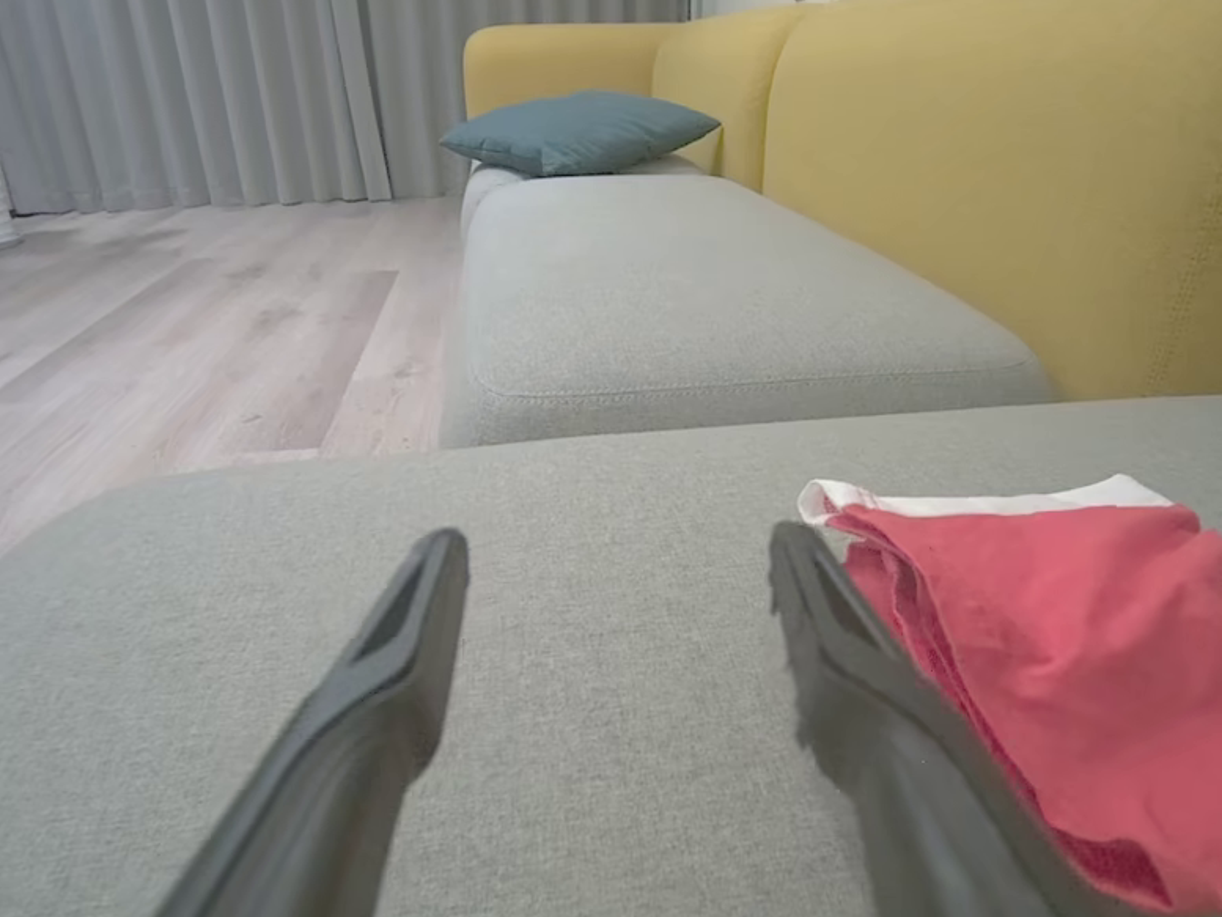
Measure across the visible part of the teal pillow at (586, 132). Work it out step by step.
Physical size: about 65.3 cm
Edges: (441, 141), (717, 125)
Size in pixels = sqrt((717 - 441)^2 + (141 - 125)^2) = 276 px
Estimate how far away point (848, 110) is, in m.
1.18
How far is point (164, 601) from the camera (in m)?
0.34
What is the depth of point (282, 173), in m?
3.40
